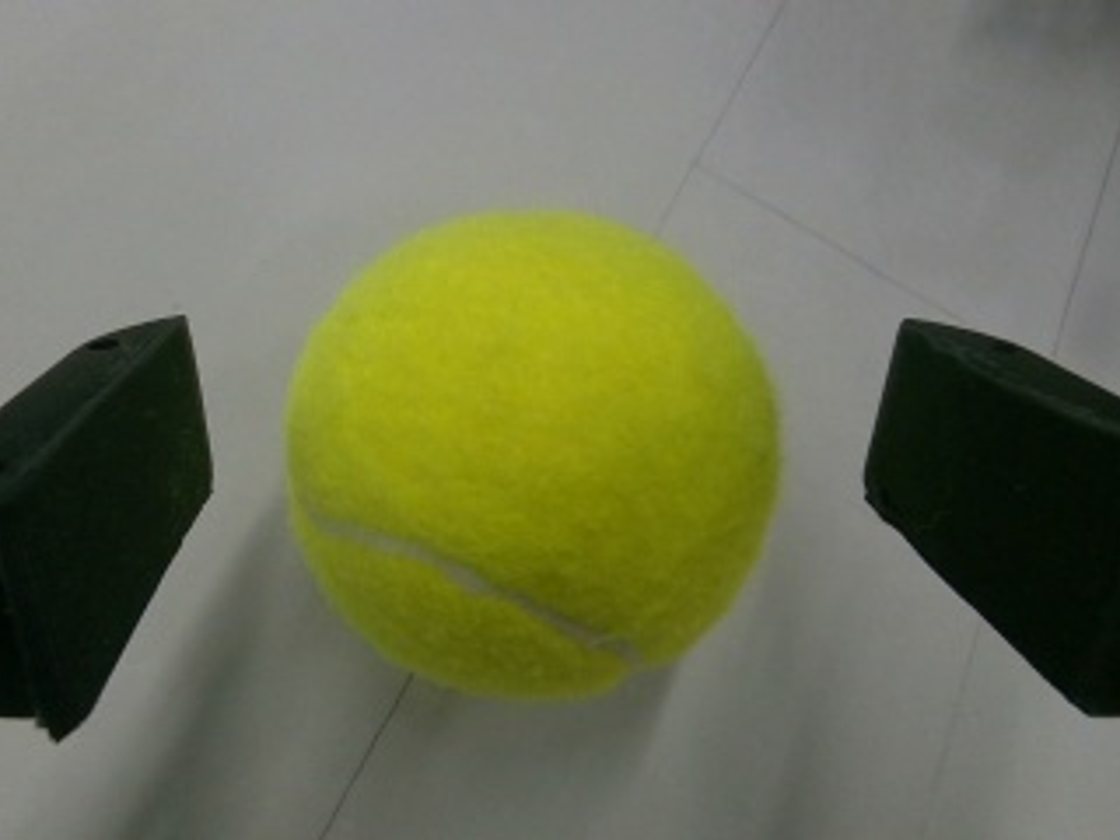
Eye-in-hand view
width of the ball in scene: 6 cm
estimated depth of the ball: 8 cm
